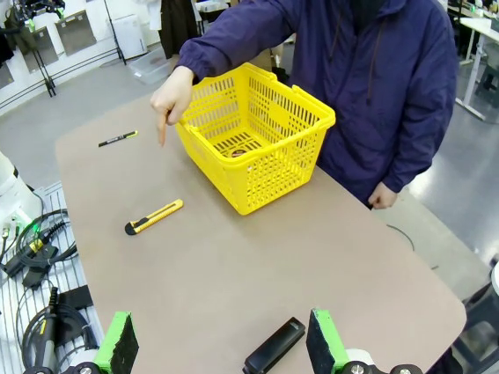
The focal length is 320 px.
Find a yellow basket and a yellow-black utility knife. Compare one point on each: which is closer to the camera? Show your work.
Yellow basket: at (254, 135), depth ≈ 84.3 cm
Yellow-black utility knife: at (153, 217), depth ≈ 70.5 cm
Depths: 70.5 < 84.3
Closer to the camera: yellow-black utility knife
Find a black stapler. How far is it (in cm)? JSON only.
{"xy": [275, 349], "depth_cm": 45.4}
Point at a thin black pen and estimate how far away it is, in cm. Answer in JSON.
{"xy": [118, 137], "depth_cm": 96.1}
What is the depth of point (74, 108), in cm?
307.7
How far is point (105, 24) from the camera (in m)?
3.522
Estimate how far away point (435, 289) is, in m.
0.503
